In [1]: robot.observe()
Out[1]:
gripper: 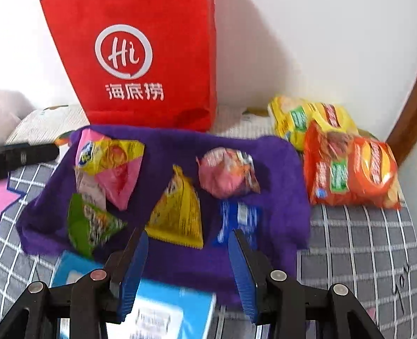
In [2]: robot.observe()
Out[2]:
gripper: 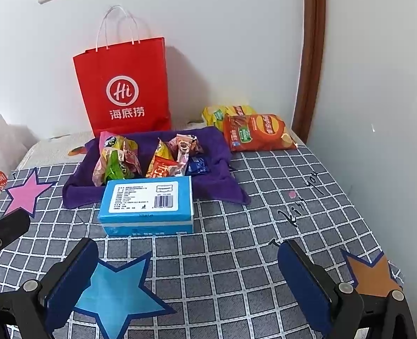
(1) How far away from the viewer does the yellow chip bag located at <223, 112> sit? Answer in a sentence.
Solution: The distance from the camera to the yellow chip bag located at <223, 112> is 0.605 m.
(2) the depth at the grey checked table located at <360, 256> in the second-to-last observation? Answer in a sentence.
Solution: The grey checked table located at <360, 256> in the second-to-last observation appears at a camera distance of 0.222 m.
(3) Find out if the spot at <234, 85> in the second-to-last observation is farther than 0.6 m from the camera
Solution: no
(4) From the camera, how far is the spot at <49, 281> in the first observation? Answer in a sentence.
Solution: Measured from the camera, the spot at <49, 281> in the first observation is 0.193 m away.
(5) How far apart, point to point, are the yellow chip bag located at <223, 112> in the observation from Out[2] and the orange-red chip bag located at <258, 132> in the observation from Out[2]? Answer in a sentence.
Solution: A string stretched from the yellow chip bag located at <223, 112> in the observation from Out[2] to the orange-red chip bag located at <258, 132> in the observation from Out[2] would measure 0.127 m.
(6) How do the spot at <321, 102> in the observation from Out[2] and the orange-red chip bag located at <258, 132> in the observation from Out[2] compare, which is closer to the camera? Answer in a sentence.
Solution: Between the spot at <321, 102> in the observation from Out[2] and the orange-red chip bag located at <258, 132> in the observation from Out[2], the lens is nearest to the orange-red chip bag located at <258, 132> in the observation from Out[2].
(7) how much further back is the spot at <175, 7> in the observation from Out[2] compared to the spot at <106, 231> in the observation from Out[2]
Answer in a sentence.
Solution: The spot at <175, 7> in the observation from Out[2] is farther from the camera than the spot at <106, 231> in the observation from Out[2] by 0.144 m.
